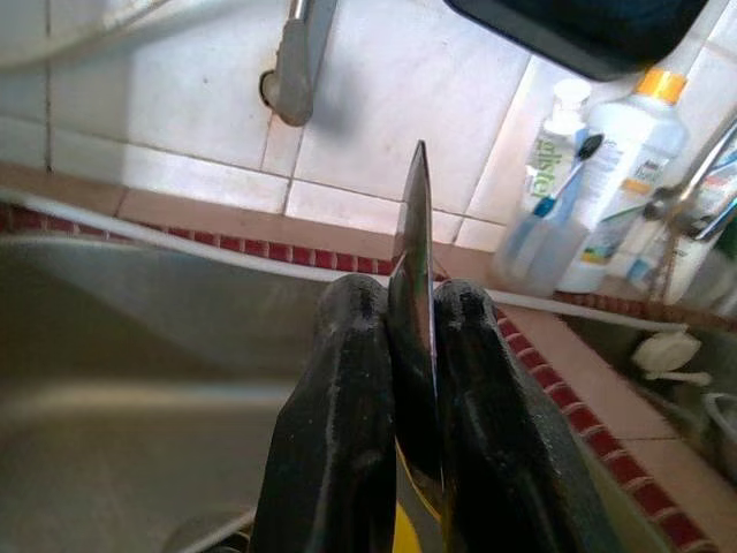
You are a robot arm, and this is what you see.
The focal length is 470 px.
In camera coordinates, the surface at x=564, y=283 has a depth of 477 mm.
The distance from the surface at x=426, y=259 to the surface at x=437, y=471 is 33 mm.
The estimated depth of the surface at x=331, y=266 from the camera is 381 mm.
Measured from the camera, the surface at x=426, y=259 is 75 mm away.
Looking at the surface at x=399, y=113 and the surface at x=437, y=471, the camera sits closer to the surface at x=437, y=471.
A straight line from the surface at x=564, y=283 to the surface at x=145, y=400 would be 407 mm long.
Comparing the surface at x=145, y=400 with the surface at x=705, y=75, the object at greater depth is the surface at x=705, y=75.
